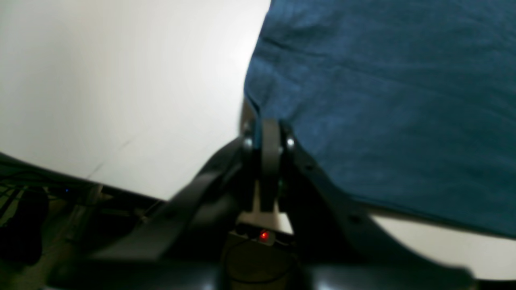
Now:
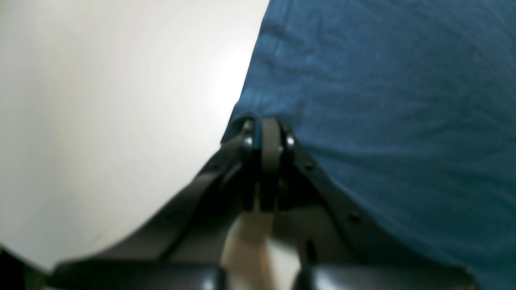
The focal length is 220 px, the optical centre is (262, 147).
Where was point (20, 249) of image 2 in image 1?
[47, 159]
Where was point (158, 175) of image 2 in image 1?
[180, 88]
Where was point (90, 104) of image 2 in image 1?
[103, 12]
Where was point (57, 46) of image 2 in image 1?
out of view
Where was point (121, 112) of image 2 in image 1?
[137, 21]
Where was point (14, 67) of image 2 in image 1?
out of view
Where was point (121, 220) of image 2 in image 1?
[146, 132]
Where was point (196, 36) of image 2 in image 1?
out of view
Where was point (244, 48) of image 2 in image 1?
out of view
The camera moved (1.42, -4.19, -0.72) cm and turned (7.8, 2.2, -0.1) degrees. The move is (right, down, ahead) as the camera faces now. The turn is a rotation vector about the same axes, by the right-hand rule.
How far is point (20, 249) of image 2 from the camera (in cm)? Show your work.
Match in image 1: (47, 159)
Lens distortion: too large to triangulate
Depth by eye: about 14.5 cm
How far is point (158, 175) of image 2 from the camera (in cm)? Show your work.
Match in image 1: (180, 88)
Lens distortion: small
Corrected for the turn = (180, 88) rotated by (-7.8, -2.2, 0.1) degrees = (173, 118)
Parallax in y = 118 - 175 = -57 px
Pixels from centre = 118 - 147 = -29 px
Depth = (focal length * move down - pixels from centre * move ahead) / parallax = (220 * (-4.19) - (-29) * (-0.72)) / (-57) = (-921.8 - 20.88) / (-57) = -942.68 / (-57) = 16.5 cm
